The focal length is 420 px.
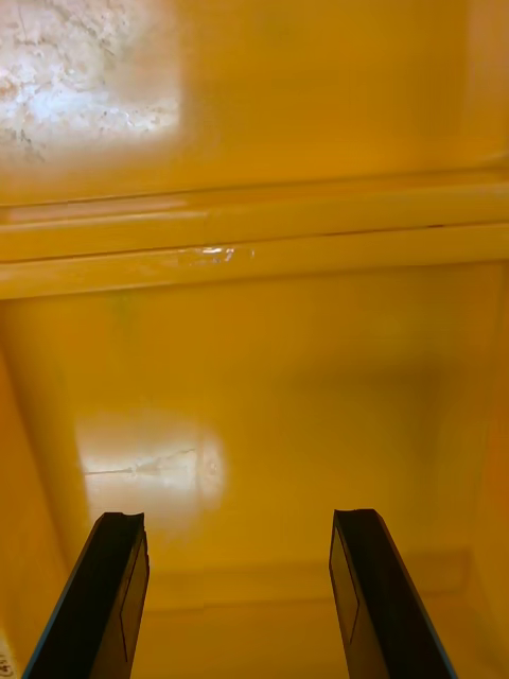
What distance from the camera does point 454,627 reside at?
0.968ft

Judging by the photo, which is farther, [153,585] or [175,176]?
[153,585]

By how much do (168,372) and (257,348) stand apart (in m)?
0.057

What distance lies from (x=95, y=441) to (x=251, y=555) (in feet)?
0.465

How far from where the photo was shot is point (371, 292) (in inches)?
9.44

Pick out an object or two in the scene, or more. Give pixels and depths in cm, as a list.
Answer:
- empty bin floor (276, 371): 25.5 cm

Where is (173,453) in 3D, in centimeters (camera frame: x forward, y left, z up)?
(27.4, 4.7, -8.2)

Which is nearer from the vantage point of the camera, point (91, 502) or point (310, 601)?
point (91, 502)

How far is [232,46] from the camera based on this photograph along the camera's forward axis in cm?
19.9

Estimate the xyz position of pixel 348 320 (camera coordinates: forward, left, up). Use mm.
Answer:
(245, -61, 5)

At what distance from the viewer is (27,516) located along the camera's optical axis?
267mm

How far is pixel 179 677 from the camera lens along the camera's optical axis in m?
0.288

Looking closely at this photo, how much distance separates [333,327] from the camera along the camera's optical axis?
9.70 inches

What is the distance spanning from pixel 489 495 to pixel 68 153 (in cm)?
33.4

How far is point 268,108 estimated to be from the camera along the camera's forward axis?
8.20 inches

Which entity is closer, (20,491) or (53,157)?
(53,157)

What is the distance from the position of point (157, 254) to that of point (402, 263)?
10.0 centimetres

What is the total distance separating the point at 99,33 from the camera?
0.196 meters
